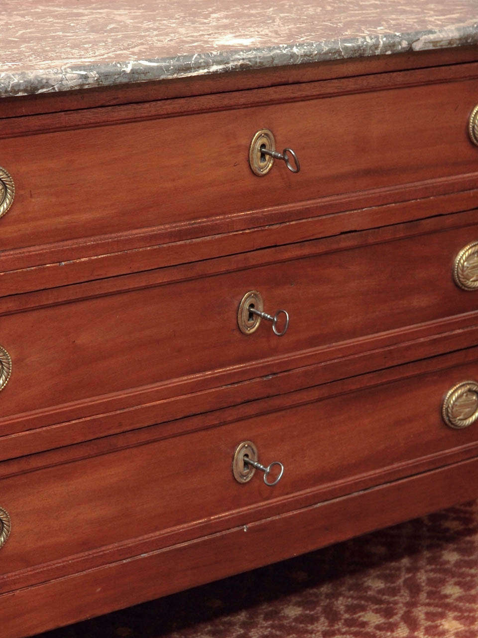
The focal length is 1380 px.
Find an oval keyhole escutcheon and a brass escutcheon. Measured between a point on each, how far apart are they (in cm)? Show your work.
Oval keyhole escutcheon: pixel (239, 464), depth ~ 161.6 cm
Brass escutcheon: pixel (259, 157), depth ~ 151.4 cm
Offset across the image ~ 34.8 cm
Depth offset = 161.6 - 151.4 = 10.2 cm
Straight-line distance = sqrt(offset across the image**2 + depth offset**2) = sqrt(34.8**2 + 10.2**2) = 36.3 cm
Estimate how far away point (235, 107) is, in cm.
148.6
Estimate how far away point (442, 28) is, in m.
1.52
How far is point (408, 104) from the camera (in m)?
1.57
